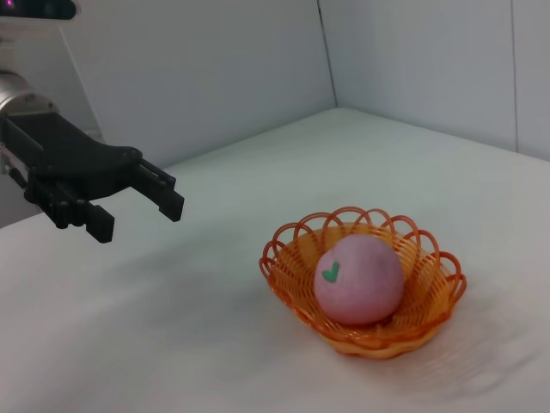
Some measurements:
> I'd like the distance from the camera to the spot at (209,249). I need it in m. Roughly is fine. Leave out the unit.
0.56
> Looking at this photo, what's the depth of the spot at (116,321), in m? Roughly is fine. Leave out the unit.
0.47
> So which is further, the spot at (400,52) or the spot at (323,132)?
spot at (323,132)
> Check whether the distance from the camera to the spot at (429,107) is below 0.5 meters. Yes or no?
No
